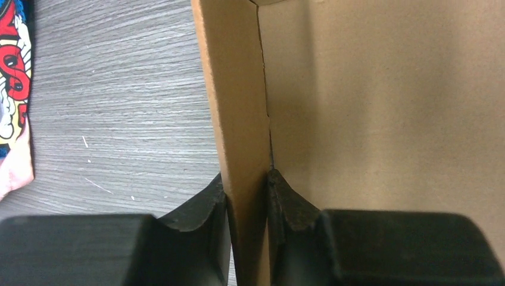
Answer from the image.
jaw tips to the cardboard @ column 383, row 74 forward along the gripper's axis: 0.9 inches
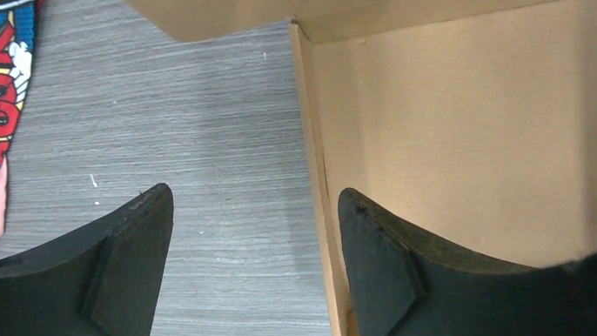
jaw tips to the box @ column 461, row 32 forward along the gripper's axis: 4.5 inches
